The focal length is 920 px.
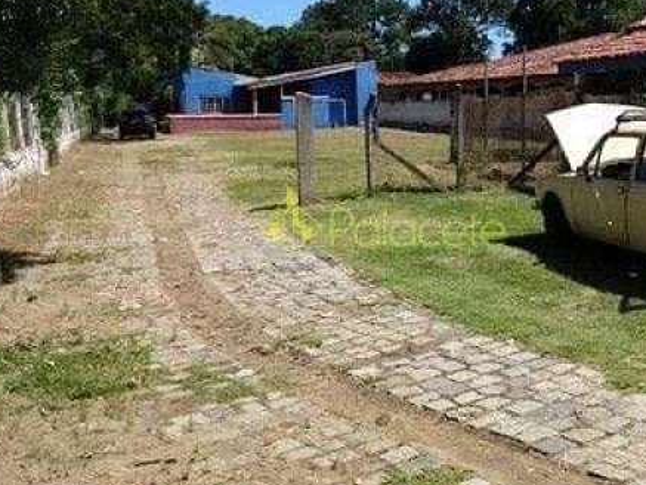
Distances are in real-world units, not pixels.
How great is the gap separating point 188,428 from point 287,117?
4390 centimetres

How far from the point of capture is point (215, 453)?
17.5ft

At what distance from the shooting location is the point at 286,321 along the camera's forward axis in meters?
8.14

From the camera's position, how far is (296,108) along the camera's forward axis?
15411 millimetres

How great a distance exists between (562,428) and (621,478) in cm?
72

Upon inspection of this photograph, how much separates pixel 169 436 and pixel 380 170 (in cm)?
1465

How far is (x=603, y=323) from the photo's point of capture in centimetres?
742

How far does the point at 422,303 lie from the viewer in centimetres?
841

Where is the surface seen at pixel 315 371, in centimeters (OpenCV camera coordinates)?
(-5, 94, 674)

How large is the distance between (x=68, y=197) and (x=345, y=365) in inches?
508

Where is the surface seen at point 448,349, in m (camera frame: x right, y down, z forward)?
(0.96, 0.82, 7.04)

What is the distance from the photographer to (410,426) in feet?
18.4

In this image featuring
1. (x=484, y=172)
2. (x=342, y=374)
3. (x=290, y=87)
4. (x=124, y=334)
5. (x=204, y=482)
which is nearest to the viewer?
(x=204, y=482)

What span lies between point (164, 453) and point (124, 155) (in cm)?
2664

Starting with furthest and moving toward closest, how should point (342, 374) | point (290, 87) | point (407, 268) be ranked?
point (290, 87)
point (407, 268)
point (342, 374)

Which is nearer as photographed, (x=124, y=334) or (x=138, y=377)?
(x=138, y=377)

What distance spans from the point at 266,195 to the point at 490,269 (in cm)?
854

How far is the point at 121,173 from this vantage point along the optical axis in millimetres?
24075

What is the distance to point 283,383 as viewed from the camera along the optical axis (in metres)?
6.50

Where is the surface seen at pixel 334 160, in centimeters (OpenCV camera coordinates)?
(33, -228, 2569)

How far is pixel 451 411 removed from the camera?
5.79 meters

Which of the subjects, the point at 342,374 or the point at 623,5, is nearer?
the point at 342,374

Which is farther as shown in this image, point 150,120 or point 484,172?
point 150,120
